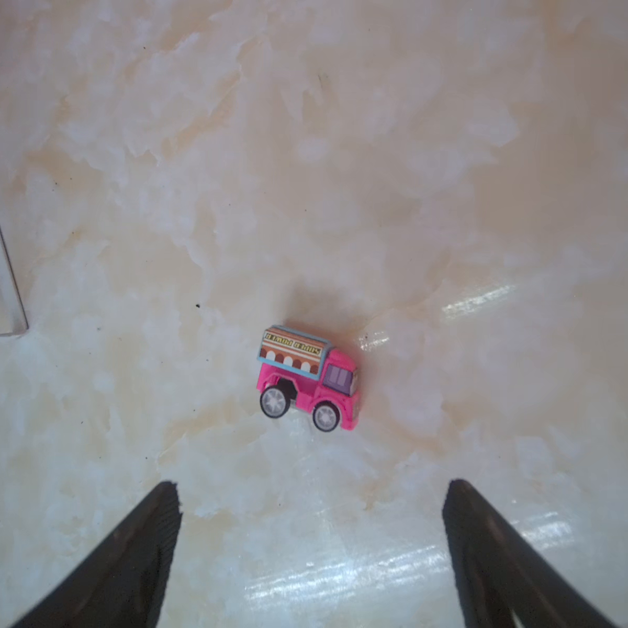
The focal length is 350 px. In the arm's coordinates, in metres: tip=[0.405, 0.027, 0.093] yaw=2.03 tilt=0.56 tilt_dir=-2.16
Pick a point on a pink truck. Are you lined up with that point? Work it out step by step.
Pink truck: pixel (307, 376)
Spot straight below the gripper: (343, 433)
Gap right in the picture ≈ -0.016 m
Gap up in the picture ≈ 0.020 m
Picture right, in the arm's axes = (cos(yaw), sin(yaw)) = (cos(2.03), sin(2.03)) = (-0.443, 0.896)
Picture up, in the arm's axes = (-sin(yaw), cos(yaw)) = (-0.896, -0.443)
Move = gap right * picture right + gap up * picture up = -0.016 * (-0.443, 0.896) + 0.020 * (-0.896, -0.443) = (-0.011, -0.023) m
Goal = tip + move = (0.405, 0.027) + (-0.011, -0.023) = (0.394, 0.004) m
Distance to move = sqrt((-0.011)^2 + (-0.023)^2) = 0.025 m
Lined up (within 0.02 m)? 0.025 >= 0.02, so no
